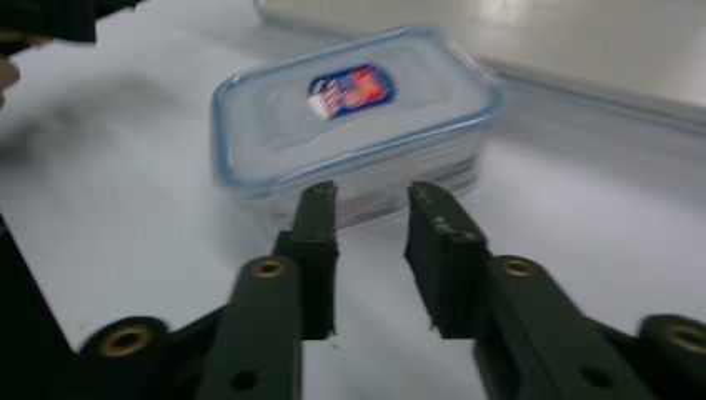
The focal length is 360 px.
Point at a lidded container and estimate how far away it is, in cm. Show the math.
Pixel: (358, 117)
Opposite edges: (215, 172), (503, 89)
Size in the image = sqrt((503 - 215)**2 + (172 - 89)**2) = 300 px
Physical size ~ 12.1 cm
Distance = focal length * physical size / size in the image = 360 * 12.1 / 300 = 14.5 cm
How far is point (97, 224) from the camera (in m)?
0.22
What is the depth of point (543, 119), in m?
0.20
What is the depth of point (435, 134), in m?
0.14
